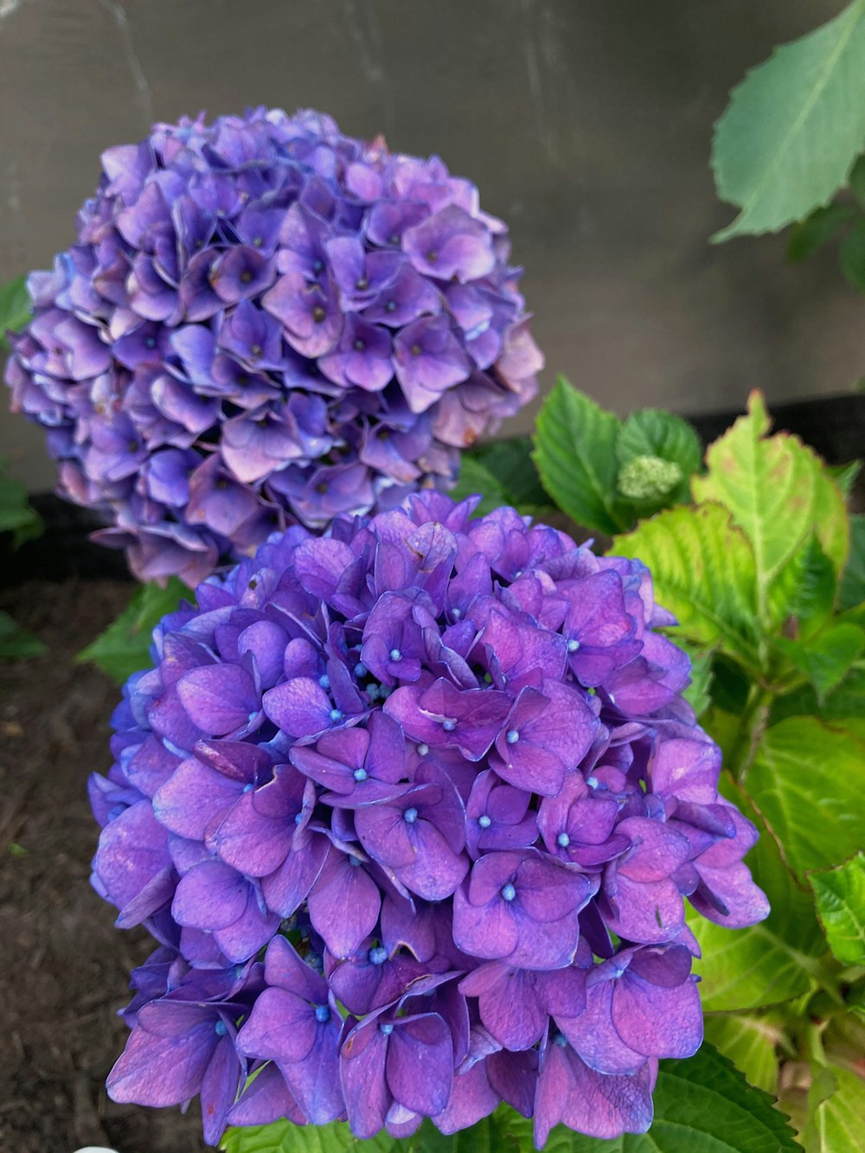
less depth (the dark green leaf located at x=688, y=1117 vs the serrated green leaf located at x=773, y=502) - The dark green leaf
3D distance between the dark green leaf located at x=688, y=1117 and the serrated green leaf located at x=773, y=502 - 8.8 in
